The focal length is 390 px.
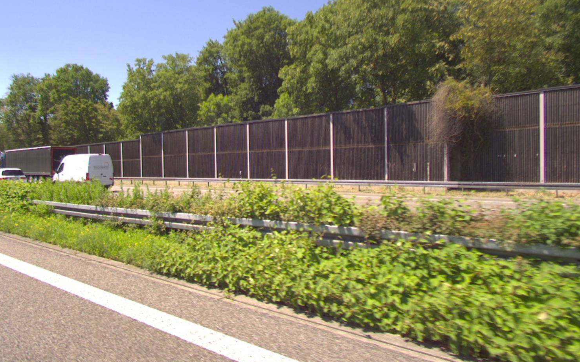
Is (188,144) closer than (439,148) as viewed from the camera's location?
No

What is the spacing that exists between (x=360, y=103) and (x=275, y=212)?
27.6 meters

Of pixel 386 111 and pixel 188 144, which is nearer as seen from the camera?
pixel 386 111

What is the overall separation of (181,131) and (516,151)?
27.8 meters

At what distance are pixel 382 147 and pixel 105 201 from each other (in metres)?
20.2

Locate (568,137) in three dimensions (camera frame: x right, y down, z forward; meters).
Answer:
(13.92, -2.16, 21.06)

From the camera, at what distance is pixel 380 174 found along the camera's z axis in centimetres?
2646

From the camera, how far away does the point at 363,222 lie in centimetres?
496

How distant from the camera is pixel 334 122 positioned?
92.3 feet

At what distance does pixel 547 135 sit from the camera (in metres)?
21.6

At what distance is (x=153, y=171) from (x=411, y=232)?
39.5 m

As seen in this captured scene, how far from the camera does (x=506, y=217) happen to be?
4738 millimetres

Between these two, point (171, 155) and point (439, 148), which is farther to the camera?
point (171, 155)

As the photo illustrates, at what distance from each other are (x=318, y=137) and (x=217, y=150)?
1057 cm

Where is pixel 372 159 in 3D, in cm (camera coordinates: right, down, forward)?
(543, -138, 2666)

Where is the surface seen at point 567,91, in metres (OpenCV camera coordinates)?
(13.88, -4.41, 20.97)

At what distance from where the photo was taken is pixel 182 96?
129ft

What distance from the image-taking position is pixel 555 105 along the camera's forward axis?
2129cm

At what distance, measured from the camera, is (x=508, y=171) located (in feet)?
75.0

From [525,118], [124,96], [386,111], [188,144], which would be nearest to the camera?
[525,118]

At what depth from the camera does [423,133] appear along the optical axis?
79.5 feet

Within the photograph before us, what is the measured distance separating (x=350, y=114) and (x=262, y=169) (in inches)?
342

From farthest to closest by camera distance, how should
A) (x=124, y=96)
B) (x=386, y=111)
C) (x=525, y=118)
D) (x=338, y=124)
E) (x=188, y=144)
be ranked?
1. (x=124, y=96)
2. (x=188, y=144)
3. (x=338, y=124)
4. (x=386, y=111)
5. (x=525, y=118)
